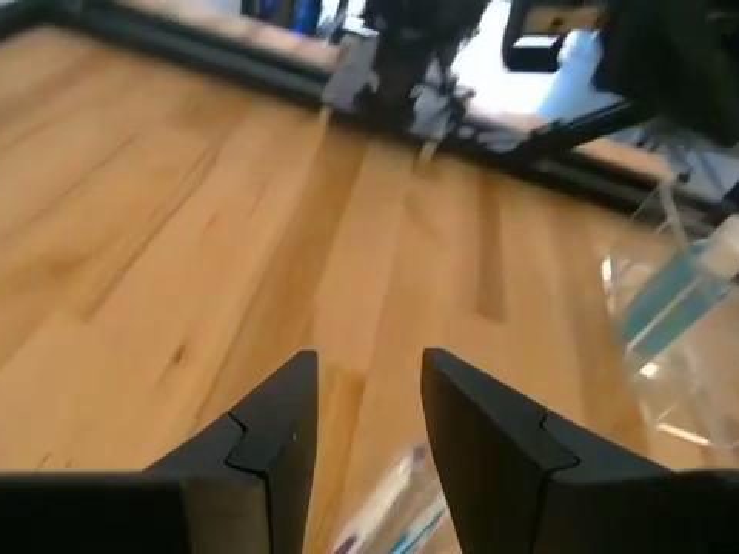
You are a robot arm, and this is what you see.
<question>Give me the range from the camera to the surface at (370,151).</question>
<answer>Roughly 47.9 centimeters.</answer>
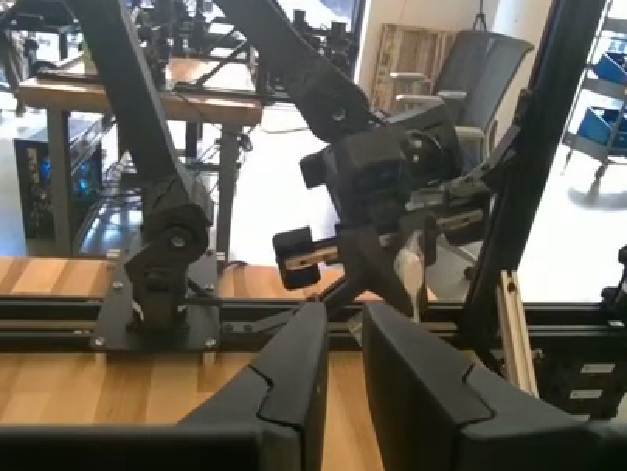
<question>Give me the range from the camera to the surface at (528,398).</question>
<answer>Roughly 6.5 centimeters.</answer>
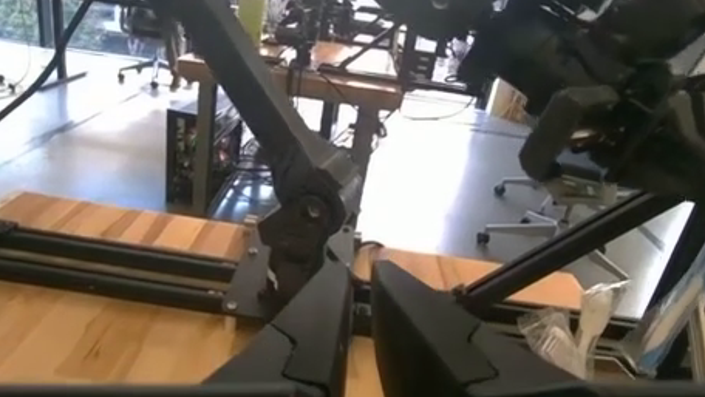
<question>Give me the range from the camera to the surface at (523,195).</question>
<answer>Roughly 316.9 centimeters.</answer>
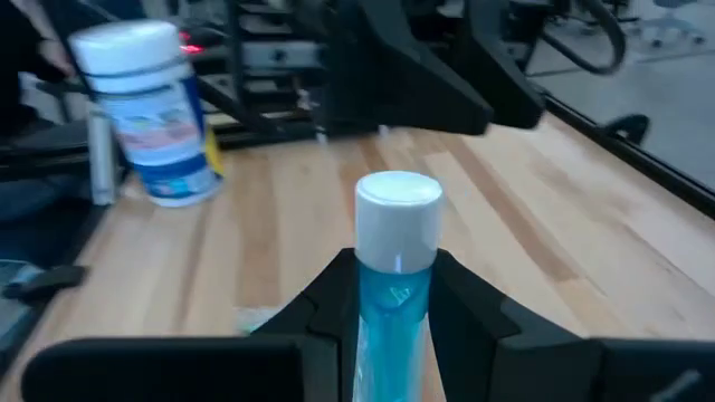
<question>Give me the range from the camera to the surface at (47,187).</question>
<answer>Roughly 101.3 centimeters.</answer>
